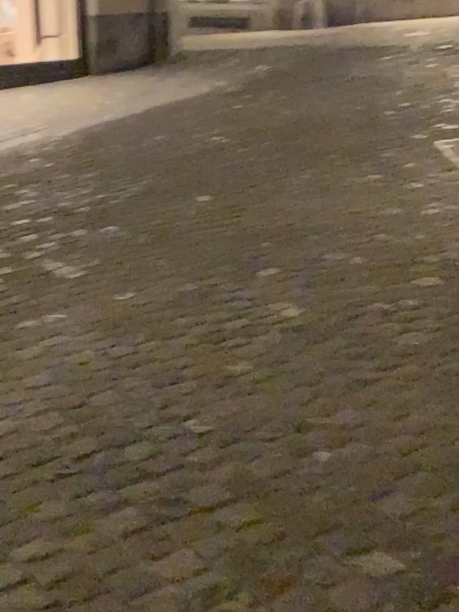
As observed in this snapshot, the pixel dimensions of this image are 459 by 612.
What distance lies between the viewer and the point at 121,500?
262 cm

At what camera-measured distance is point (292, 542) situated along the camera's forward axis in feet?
7.84

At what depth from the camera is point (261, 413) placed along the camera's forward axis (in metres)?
3.01

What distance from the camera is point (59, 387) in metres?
3.31

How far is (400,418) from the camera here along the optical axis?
2896mm

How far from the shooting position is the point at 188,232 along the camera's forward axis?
15.7ft

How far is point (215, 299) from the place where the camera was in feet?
12.9

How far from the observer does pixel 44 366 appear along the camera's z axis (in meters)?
3.47

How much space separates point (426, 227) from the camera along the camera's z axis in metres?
4.53
